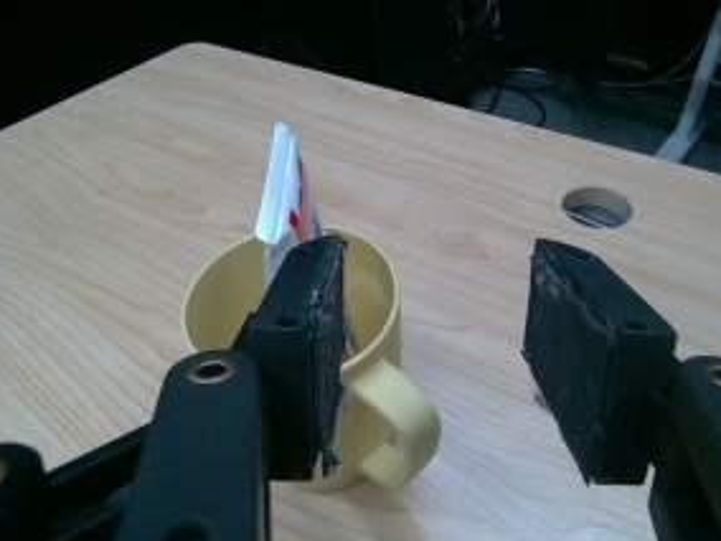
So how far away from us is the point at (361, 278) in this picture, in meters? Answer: Roughly 0.254 m.
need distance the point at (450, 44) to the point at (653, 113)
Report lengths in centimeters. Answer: Roughly 66.8 cm.
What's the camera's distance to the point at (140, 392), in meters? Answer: Roughly 0.320 m.
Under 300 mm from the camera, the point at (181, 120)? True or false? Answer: False.
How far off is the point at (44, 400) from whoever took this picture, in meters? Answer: Roughly 0.323 m.
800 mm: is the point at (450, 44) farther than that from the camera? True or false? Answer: True.
